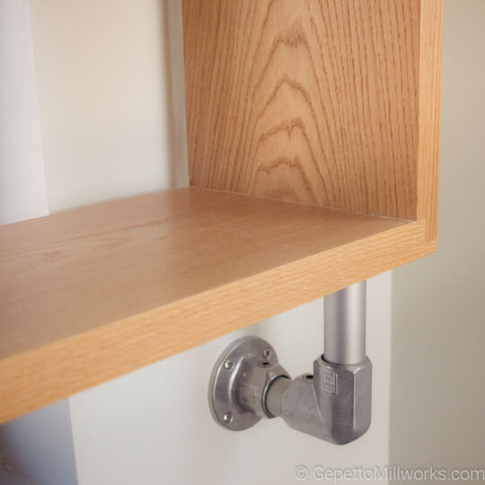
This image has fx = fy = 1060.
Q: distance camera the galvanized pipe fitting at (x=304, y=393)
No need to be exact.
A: About 30 in
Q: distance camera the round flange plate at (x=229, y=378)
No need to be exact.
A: About 31 in
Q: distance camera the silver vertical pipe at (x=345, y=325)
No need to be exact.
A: About 29 in
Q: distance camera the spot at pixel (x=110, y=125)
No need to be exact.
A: About 28 in
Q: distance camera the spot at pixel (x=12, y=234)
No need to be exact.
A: About 25 in
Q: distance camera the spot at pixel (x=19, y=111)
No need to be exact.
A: About 27 in
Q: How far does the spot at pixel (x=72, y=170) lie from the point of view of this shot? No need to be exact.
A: About 28 in
